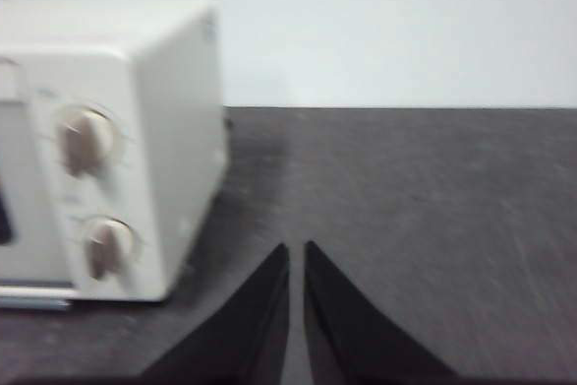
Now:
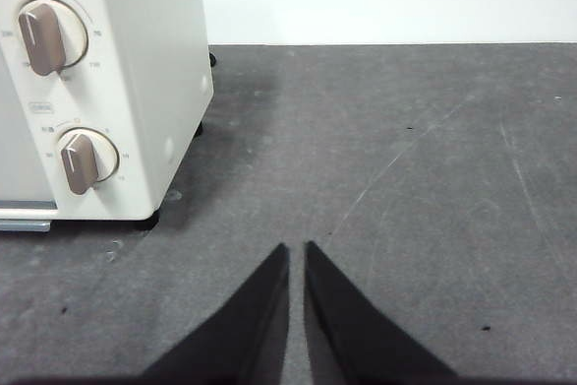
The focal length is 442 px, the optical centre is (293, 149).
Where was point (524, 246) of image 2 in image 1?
[524, 330]
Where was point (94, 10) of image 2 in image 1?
[123, 118]
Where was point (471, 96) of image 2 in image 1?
[474, 164]
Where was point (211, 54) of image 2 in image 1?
[227, 119]
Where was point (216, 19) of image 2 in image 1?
[231, 84]
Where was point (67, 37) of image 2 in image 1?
[99, 142]
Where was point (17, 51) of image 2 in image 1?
[51, 153]
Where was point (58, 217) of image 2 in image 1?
[75, 297]
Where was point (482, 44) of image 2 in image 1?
[486, 108]
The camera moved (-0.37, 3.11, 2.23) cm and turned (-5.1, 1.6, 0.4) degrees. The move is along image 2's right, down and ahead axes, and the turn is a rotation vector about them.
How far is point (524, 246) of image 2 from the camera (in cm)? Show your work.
In image 1: (524, 330)
Lens distortion: small
With the camera's turn undone = (524, 330) rotated by (5.1, -1.6, -0.4) degrees = (503, 282)
Parallax in y = 282 - 246 = 36 px
Pixels from centre = 282 - 149 = 133 px
Depth = (focal length * move down - pixels from centre * move ahead) / parallax = (442 * 3.11 - 133 * 2.23) / 36 = (1374.62 - 296.59) / 36 = 1078.03 / 36 = 29.9 cm
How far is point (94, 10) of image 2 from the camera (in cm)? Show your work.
In image 1: (123, 118)
Lens distortion: small
With the camera's turn undone = (123, 118) rotated by (5.1, -1.6, -0.4) degrees = (106, 79)
Parallax in y = 79 - 10 = 69 px
Pixels from centre = 79 - 149 = -70 px
Depth = (focal length * move down - pixels from centre * move ahead) / parallax = (442 * 3.11 - (-70) * 2.23) / 69 = (1374.62 - (-156.1)) / 69 = 1530.72 / 69 = 22.2 cm
